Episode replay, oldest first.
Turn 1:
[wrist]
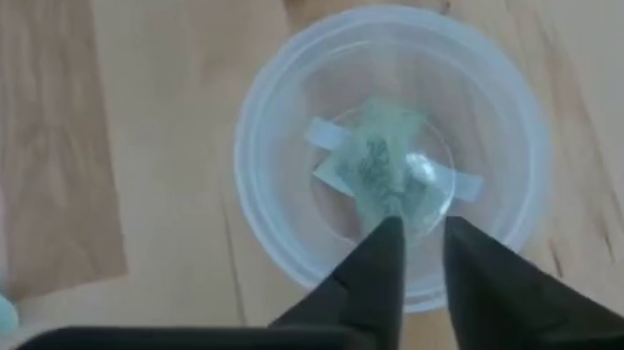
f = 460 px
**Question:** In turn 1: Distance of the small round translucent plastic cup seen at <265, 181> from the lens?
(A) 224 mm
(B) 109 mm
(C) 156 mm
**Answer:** (C) 156 mm

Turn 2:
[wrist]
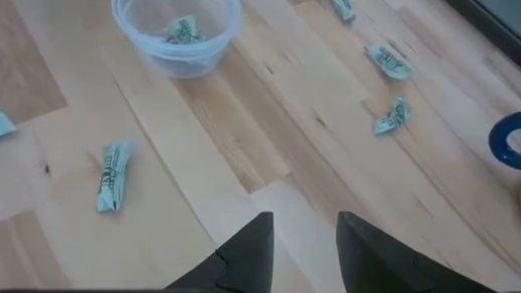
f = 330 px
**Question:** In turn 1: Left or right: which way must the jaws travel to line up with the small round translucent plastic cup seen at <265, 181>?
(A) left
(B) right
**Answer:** (A) left

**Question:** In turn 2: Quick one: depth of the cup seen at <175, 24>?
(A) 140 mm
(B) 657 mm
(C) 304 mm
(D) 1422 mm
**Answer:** (C) 304 mm

